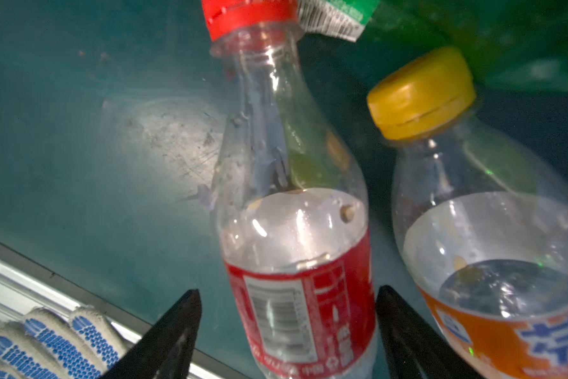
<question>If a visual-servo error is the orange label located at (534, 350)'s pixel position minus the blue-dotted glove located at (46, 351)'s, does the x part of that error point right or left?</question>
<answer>right</answer>
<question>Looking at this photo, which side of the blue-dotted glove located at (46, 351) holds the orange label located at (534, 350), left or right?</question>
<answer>right</answer>
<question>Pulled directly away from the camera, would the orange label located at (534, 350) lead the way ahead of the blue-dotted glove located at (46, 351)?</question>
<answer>no</answer>
